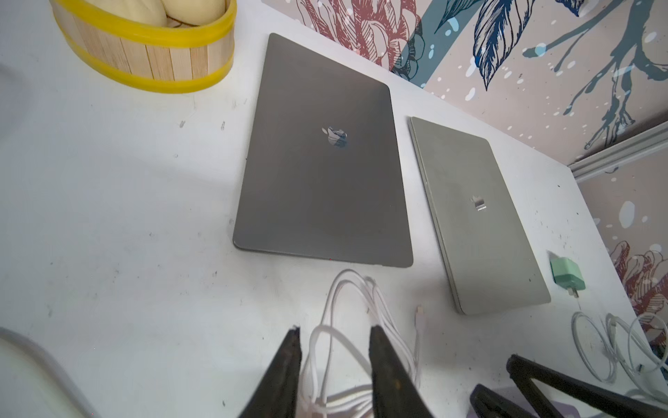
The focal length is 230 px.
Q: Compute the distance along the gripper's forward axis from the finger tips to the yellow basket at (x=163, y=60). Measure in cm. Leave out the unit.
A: 19.7
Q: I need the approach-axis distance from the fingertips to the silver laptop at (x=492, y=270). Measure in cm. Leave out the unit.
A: 20.2
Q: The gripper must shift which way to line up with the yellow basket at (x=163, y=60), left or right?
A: left
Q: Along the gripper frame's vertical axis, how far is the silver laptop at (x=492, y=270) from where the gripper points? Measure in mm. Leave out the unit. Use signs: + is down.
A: 147
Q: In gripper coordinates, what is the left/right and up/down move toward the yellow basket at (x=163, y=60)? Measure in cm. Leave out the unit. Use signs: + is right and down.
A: [-16.2, -10.2]
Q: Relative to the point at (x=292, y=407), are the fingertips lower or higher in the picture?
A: higher
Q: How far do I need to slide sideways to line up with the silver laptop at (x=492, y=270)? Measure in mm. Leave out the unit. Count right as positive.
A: 234
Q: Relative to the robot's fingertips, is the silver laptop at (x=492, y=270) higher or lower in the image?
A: higher
